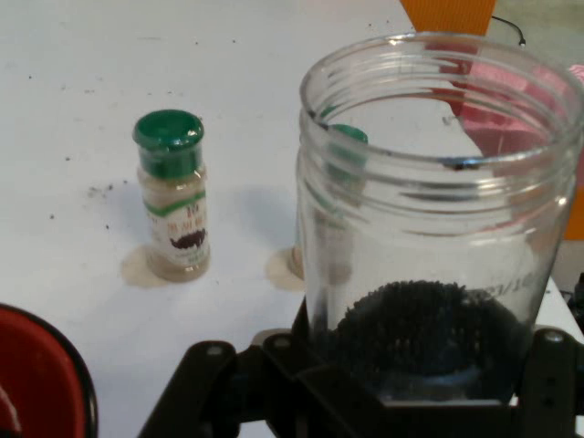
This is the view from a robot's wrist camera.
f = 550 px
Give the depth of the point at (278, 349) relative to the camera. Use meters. 0.135 m from the camera.
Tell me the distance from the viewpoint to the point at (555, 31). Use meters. 1.927 m.
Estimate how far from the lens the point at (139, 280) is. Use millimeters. About 341 mm.
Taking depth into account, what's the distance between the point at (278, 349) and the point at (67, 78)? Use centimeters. Straight line: 46.9 cm.
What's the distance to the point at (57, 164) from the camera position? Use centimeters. Roughly 42.4 cm.
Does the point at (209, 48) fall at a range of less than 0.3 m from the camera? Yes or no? No
